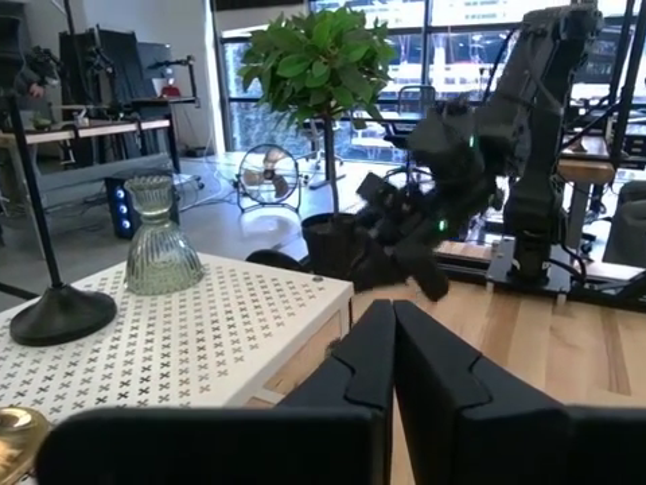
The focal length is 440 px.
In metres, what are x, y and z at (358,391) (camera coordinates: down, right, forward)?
(0.021, 0.005, 0.062)

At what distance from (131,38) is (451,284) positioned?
13.991ft

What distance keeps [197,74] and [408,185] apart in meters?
5.140

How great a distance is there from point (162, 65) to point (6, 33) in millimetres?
4637

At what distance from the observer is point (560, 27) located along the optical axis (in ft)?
1.801

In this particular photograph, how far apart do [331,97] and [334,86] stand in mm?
16

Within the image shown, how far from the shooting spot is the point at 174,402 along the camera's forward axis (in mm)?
263

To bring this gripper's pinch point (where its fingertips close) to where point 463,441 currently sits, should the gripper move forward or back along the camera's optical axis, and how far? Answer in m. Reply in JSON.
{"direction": "back", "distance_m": 0.052}

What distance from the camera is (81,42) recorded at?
3643 millimetres

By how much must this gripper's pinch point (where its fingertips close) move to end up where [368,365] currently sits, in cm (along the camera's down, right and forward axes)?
(0.0, -1.1, -3.8)

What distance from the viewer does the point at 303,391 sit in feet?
0.208

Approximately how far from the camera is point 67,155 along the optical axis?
12.170ft

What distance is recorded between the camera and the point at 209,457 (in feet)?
0.120

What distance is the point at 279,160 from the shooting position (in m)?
4.702

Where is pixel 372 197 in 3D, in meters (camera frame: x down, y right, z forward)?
(-0.049, 0.054, 0.472)

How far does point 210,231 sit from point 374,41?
3499mm

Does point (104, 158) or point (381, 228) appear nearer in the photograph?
point (381, 228)

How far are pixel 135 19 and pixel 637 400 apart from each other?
5.342 meters

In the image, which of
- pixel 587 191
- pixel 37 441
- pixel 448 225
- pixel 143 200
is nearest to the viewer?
pixel 37 441

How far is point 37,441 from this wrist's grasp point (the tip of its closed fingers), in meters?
0.230

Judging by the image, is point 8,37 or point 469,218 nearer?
point 8,37

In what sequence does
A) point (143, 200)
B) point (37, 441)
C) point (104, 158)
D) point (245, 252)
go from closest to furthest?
point (37, 441)
point (143, 200)
point (245, 252)
point (104, 158)

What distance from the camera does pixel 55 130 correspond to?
3272mm

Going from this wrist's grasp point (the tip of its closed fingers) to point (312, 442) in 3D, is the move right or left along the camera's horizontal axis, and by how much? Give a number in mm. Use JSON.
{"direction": "left", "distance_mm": 19}

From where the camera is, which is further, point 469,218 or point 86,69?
point 86,69

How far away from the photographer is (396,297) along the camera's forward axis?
0.735 m

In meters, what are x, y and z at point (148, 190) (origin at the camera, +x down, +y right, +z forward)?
(-0.044, -0.148, 0.383)
